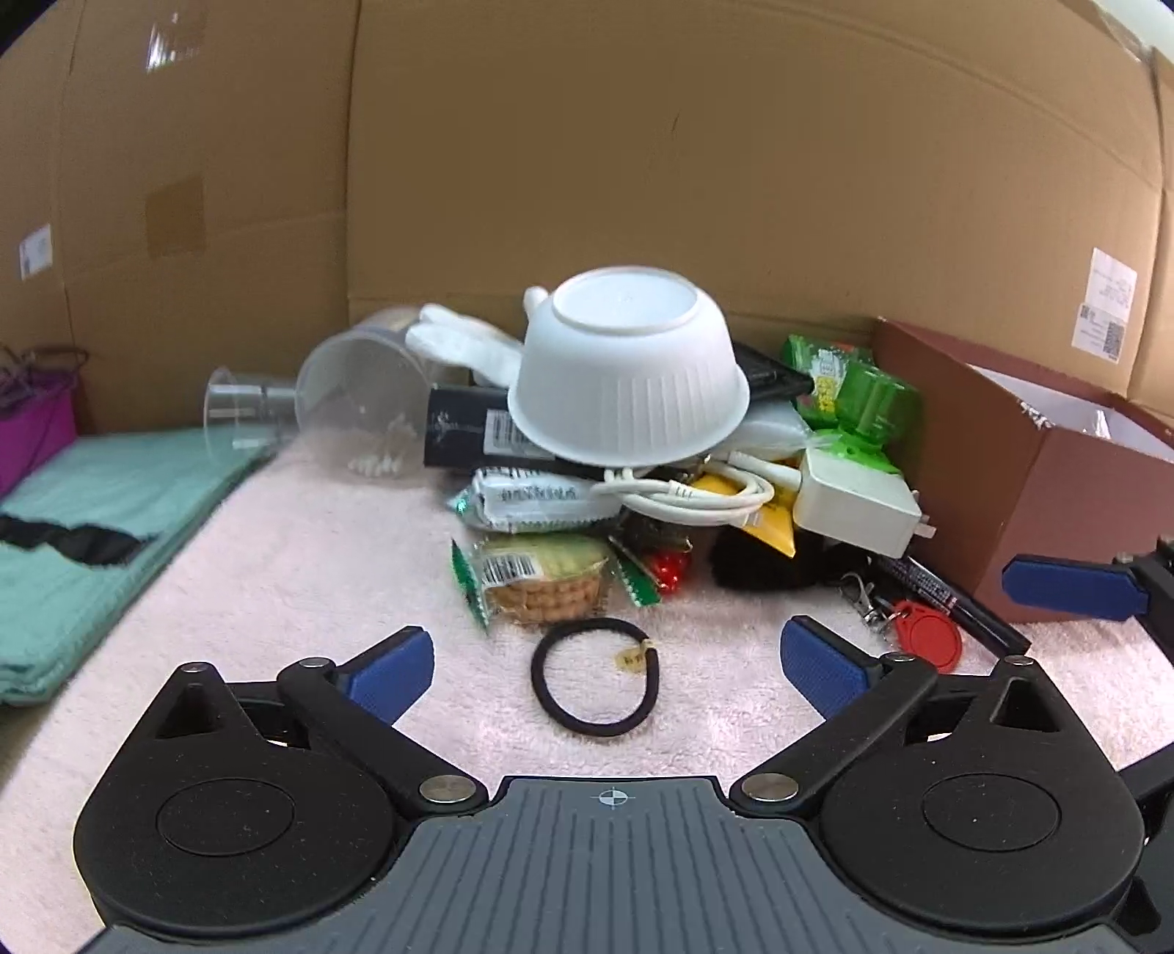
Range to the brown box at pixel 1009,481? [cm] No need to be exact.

19 centimetres.

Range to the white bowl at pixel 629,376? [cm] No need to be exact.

21 centimetres.

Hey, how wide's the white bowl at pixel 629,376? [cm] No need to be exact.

9 centimetres.

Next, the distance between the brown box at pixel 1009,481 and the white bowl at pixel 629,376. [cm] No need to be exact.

17 centimetres.

